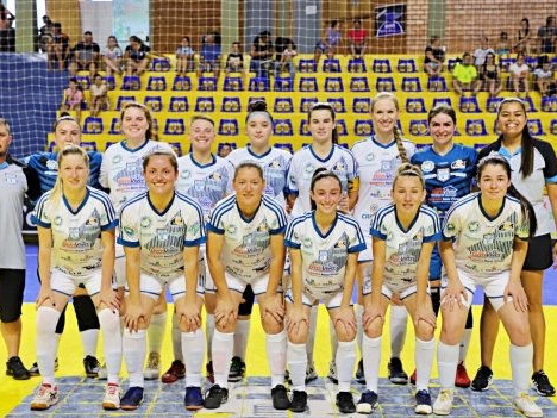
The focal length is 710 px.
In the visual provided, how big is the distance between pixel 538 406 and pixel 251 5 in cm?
1648

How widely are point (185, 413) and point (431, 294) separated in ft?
6.45

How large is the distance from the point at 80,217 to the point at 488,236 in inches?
104

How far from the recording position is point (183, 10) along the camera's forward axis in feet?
66.3

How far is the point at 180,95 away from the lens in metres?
15.7

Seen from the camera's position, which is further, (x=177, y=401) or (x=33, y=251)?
(x=33, y=251)

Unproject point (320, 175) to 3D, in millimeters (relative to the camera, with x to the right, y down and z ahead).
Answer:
(267, -211, 4537)

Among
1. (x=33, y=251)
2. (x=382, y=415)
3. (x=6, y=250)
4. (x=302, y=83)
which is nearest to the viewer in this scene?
(x=382, y=415)

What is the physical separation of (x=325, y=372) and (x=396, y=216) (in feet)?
5.04

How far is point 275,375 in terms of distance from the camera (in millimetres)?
4694

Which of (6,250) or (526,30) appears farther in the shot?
(526,30)

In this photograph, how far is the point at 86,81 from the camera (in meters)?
16.4

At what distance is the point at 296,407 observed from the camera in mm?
4486

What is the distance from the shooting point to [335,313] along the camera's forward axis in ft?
15.1

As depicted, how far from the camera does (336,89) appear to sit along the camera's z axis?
633 inches

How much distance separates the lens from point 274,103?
613 inches

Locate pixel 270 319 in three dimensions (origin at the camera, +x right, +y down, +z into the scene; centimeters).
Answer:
(-5, 71, 458)

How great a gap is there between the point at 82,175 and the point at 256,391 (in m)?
1.87

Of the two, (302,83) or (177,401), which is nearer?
(177,401)

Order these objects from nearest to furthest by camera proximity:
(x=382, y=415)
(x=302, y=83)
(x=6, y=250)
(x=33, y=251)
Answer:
(x=382, y=415)
(x=6, y=250)
(x=33, y=251)
(x=302, y=83)

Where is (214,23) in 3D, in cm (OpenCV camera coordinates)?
(-177, -514, 1989)

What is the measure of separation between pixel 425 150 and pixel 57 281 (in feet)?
8.82

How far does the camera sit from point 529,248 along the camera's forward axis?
4914mm
